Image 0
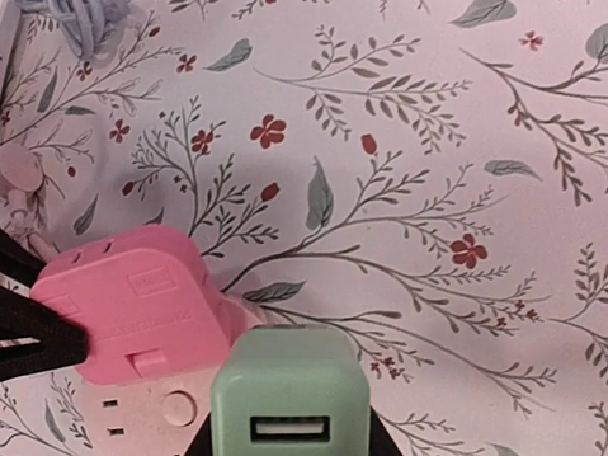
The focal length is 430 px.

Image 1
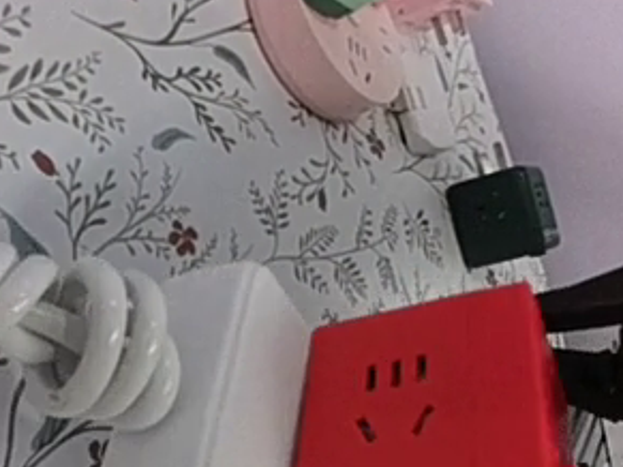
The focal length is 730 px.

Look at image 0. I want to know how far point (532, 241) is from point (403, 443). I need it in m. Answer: 0.098m
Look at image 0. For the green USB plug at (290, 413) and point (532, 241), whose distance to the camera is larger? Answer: point (532, 241)
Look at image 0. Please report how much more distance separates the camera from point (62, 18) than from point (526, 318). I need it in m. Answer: 0.064m
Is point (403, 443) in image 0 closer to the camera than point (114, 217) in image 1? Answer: yes
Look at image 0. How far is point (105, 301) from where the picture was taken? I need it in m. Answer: 0.131m
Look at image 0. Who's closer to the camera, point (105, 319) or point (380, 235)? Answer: point (105, 319)
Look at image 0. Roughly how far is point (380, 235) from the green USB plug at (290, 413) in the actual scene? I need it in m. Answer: 0.123m
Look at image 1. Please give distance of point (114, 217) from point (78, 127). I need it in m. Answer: 0.033m
